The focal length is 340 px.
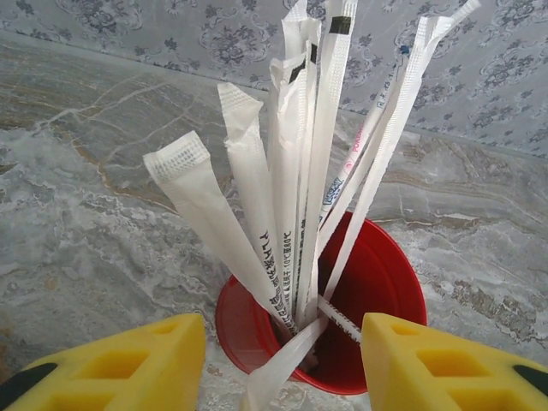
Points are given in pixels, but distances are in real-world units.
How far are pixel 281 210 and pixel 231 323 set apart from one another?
0.12 meters

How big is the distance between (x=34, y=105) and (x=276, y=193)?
0.825 feet

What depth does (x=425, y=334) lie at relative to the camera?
0.08 m

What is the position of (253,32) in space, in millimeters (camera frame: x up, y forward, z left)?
(160, 309, 22)

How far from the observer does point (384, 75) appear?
1.200 feet

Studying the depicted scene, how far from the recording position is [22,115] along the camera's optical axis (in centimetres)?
25.8

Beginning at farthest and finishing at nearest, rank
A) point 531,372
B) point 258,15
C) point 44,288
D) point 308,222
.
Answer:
point 258,15
point 44,288
point 308,222
point 531,372

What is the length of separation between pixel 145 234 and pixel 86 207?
46 mm

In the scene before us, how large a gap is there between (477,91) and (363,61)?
0.16 meters

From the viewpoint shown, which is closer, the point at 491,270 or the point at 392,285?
the point at 392,285

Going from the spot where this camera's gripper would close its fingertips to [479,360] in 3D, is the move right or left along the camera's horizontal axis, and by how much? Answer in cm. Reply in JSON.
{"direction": "right", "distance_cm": 3.8}

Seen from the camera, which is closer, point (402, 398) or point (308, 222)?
point (402, 398)

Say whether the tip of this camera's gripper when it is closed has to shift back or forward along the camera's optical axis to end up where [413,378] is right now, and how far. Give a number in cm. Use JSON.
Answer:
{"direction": "back", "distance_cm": 3.3}

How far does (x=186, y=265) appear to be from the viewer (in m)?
0.26

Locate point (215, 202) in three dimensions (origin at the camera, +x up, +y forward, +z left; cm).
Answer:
(0.1, 8.8, 1.6)

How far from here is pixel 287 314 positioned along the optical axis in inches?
6.57

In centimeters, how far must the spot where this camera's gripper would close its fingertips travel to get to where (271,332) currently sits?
6.9

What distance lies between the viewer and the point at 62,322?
21.8cm

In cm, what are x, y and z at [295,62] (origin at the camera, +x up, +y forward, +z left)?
(4.1, 9.5, -0.5)

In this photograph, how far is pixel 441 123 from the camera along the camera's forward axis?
452mm

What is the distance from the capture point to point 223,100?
0.08 m

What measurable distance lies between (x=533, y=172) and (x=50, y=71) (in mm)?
610

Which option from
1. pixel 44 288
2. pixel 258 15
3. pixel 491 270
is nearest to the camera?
pixel 44 288

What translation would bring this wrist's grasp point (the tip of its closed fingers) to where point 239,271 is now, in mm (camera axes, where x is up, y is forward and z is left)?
(12, 23, 15)

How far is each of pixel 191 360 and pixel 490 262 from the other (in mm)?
406

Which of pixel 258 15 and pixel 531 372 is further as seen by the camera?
pixel 258 15

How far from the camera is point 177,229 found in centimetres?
26.8
